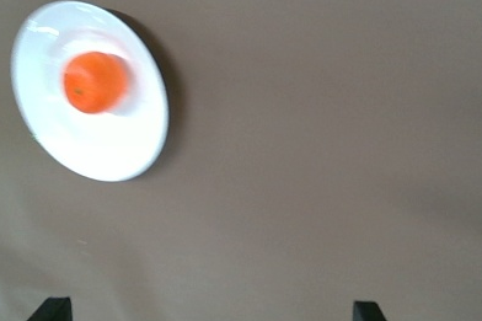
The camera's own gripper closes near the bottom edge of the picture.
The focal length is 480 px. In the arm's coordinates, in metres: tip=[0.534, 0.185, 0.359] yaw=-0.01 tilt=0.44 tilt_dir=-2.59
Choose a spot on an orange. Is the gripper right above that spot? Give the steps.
Orange: pixel (92, 81)
Spot straight below the gripper: (367, 81)
Offset right in the picture ~ -0.293 m
Offset up in the picture ~ -0.008 m
Picture right, in the arm's axes = (cos(yaw), sin(yaw)) = (cos(-0.01), sin(-0.01)) = (1.000, -0.010)
Picture up, in the arm's axes = (-sin(yaw), cos(yaw)) = (0.010, 1.000)
Move = offset right * picture right + offset up * picture up = -0.293 * (1.000, -0.010) + (-0.008) * (0.010, 1.000) = (-0.293, -0.005) m
New position = tip + move = (0.534, 0.185) + (-0.293, -0.005) = (0.241, 0.180) m
Distance to move = sqrt((-0.293)**2 + (-0.005)**2) = 0.293 m
Lined up (within 0.02 m)? 0.293 >= 0.02, so no
